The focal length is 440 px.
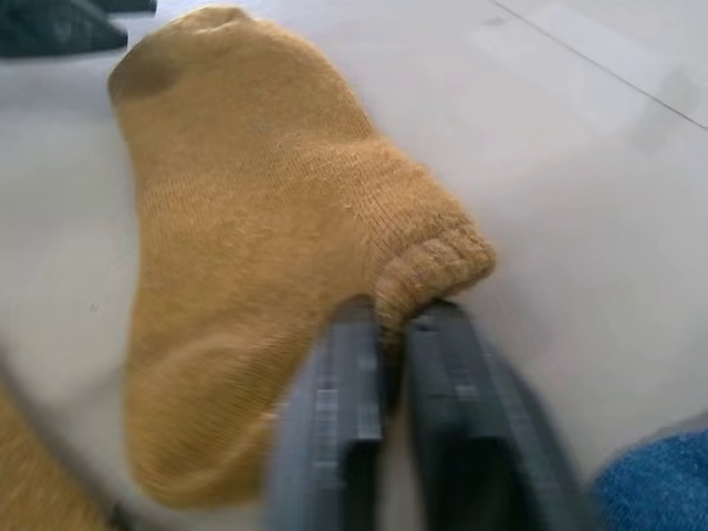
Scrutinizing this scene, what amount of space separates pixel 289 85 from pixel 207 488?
0.118 metres

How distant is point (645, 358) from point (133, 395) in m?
0.119

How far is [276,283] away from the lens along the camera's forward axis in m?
0.103

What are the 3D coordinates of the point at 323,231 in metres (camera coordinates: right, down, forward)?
(-0.006, -0.008, 0.107)

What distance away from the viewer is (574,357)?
0.103m

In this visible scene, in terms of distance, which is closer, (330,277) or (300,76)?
(330,277)

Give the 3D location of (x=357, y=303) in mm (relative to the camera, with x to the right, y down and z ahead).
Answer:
(2, 8, 88)

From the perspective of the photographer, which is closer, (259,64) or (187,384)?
(187,384)

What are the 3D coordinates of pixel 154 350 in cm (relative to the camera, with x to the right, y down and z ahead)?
(-4.4, 1.9, 9.8)

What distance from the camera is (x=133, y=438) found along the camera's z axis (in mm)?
85

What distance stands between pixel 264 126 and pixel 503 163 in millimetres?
78

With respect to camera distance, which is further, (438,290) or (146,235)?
(146,235)

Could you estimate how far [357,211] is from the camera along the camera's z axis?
10.5 cm

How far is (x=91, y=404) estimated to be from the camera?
0.099 meters

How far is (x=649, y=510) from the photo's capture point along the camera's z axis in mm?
80

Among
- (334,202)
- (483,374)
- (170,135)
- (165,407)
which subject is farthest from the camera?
(170,135)

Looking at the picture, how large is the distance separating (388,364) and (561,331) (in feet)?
0.169

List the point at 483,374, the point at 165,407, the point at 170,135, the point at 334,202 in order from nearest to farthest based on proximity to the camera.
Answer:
the point at 483,374 < the point at 165,407 < the point at 334,202 < the point at 170,135

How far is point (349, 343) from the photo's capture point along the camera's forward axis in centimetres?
7.2

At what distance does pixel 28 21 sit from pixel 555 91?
193mm

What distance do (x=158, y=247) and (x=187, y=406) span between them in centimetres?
4.7

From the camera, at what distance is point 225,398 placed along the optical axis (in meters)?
0.087

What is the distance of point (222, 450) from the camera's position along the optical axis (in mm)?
83
